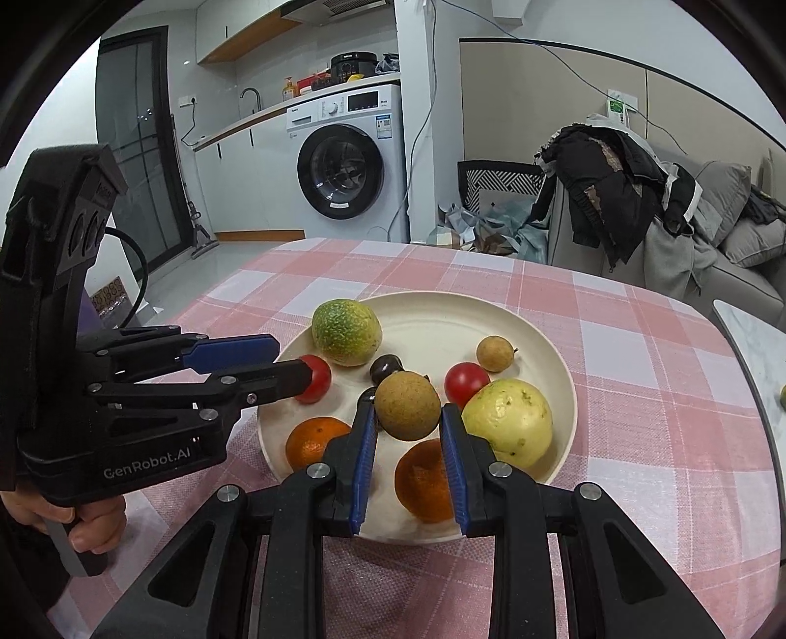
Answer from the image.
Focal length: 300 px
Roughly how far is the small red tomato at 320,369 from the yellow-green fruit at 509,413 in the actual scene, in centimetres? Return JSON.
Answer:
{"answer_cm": 11.7}
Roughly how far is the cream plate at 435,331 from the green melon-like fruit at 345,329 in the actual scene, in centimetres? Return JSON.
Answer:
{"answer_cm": 7.7}
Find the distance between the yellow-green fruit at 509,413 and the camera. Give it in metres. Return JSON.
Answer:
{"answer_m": 0.123}
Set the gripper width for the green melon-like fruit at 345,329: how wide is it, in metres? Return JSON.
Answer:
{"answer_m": 0.048}
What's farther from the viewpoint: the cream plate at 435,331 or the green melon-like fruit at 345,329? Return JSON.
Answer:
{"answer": "cream plate"}
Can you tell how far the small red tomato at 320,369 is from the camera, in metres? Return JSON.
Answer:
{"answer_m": 0.183}
